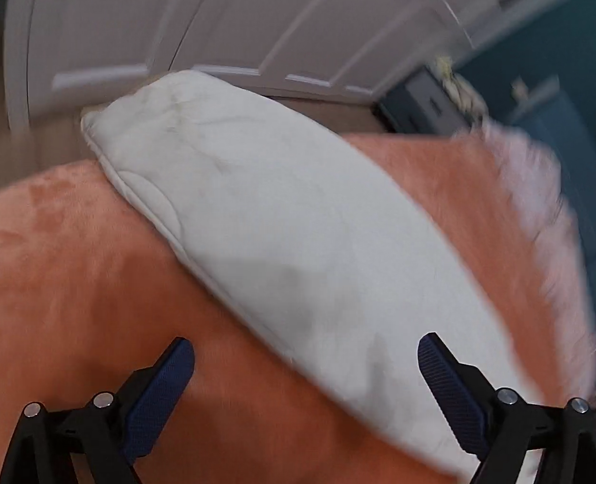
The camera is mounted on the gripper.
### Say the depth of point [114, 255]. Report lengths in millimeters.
From the lens, point [114, 255] is about 111 mm away.

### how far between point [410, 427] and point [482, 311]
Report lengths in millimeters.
Straight-line distance, point [410, 427] to point [482, 311]: 157 mm.

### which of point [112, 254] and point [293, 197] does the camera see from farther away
Comparing how far point [112, 254] and point [293, 197] are from the camera, the farther is point [293, 197].

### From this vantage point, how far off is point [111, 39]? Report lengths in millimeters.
The distance from the camera to point [111, 39] is 446 mm.

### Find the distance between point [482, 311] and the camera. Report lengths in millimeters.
The distance from the camera to point [482, 311] comes out to 234 mm.

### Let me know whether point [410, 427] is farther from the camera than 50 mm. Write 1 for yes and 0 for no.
1

